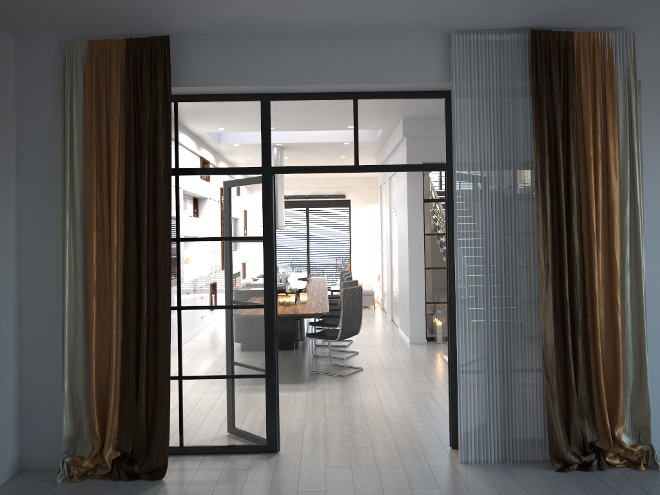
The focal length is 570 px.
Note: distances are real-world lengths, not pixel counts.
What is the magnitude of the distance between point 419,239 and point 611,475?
16.4 ft

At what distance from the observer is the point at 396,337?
9046 mm

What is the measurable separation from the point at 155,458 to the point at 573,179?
3437mm

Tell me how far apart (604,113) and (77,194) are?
148 inches

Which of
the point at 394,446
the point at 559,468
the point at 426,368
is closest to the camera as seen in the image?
the point at 559,468

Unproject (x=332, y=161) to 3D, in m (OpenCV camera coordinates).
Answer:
(0.02, -0.54, 4.31)

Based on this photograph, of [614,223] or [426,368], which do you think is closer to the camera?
[614,223]

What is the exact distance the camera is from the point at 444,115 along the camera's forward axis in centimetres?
433

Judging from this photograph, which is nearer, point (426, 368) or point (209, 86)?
point (209, 86)

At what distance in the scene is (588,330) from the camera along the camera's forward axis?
13.1 ft

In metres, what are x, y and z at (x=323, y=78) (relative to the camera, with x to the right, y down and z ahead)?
(-0.05, -1.10, 4.10)

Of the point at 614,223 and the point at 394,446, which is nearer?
the point at 614,223

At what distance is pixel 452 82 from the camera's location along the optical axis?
409 centimetres

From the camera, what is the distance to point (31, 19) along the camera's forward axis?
3.74 meters

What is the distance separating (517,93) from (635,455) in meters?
2.64

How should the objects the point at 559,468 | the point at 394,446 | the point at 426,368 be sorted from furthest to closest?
the point at 426,368 > the point at 394,446 > the point at 559,468

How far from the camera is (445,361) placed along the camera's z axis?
7.24 metres

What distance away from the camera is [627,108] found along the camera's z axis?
160 inches

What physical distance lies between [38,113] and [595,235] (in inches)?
158

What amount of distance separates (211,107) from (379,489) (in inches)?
115

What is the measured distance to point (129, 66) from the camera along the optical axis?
13.2 ft

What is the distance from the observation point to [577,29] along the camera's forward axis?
4121mm

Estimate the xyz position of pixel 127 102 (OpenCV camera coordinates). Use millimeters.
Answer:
(-1424, -916, 4013)
